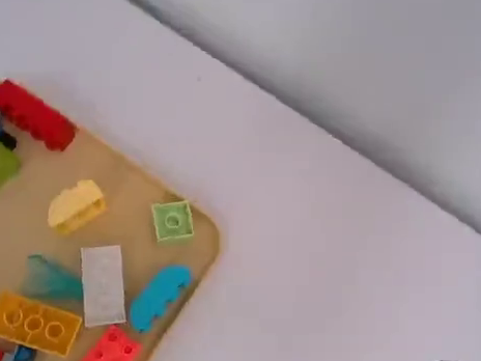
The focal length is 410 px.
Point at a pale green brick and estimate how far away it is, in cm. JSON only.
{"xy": [171, 222], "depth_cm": 35.1}
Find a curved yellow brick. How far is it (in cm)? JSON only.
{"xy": [77, 206], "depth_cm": 32.5}
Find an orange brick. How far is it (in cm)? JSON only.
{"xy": [33, 323], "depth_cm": 30.4}
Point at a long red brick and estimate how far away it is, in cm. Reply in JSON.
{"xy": [35, 113], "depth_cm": 34.0}
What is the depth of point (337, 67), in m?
0.393
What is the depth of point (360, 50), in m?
0.364
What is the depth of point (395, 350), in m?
0.386
